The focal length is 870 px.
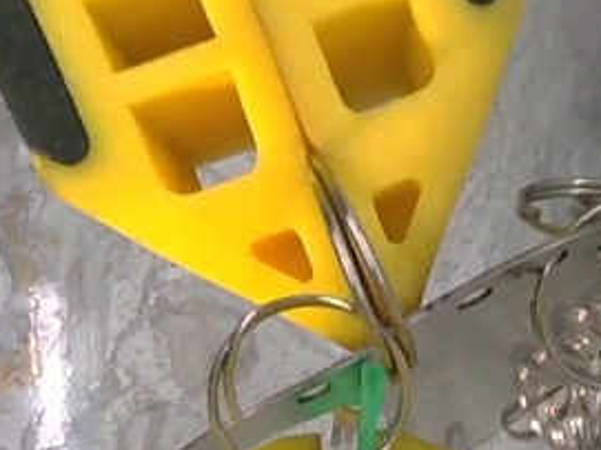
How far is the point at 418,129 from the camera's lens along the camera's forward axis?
0.278 feet

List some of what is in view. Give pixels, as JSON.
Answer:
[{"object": "green key", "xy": [371, 406]}, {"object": "flat metal strip", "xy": [497, 300]}]

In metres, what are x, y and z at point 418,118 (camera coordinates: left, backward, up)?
(-0.012, -0.085, 0.011)

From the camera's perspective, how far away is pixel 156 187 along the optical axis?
0.084 metres

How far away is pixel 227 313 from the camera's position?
0.283 metres

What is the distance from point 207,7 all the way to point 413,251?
32 mm

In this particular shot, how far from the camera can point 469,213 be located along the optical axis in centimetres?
29.2

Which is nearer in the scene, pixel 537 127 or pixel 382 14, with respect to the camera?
pixel 382 14

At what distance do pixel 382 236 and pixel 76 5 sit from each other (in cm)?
3.7

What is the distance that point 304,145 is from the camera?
0.084m

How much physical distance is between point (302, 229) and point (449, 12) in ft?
0.084

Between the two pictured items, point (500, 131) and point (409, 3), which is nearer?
point (409, 3)

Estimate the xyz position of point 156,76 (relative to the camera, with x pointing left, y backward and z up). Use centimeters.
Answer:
(1.4, -8.2, 1.4)

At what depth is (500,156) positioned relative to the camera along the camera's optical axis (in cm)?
30.0

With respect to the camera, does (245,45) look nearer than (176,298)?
Yes

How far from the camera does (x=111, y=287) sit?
29.1 centimetres

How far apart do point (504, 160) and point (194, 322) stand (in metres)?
0.119

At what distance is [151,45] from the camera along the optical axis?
89 millimetres
